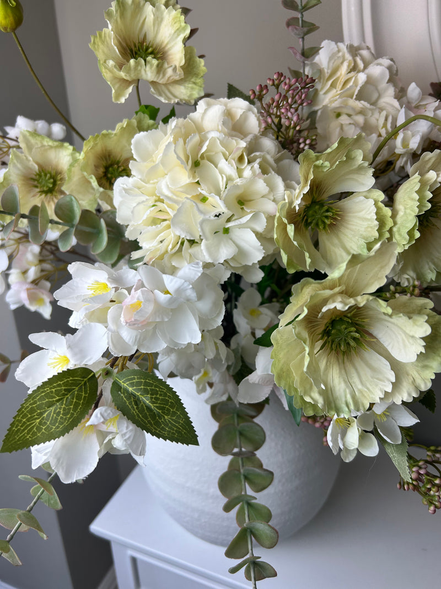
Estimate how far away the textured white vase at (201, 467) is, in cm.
55.9
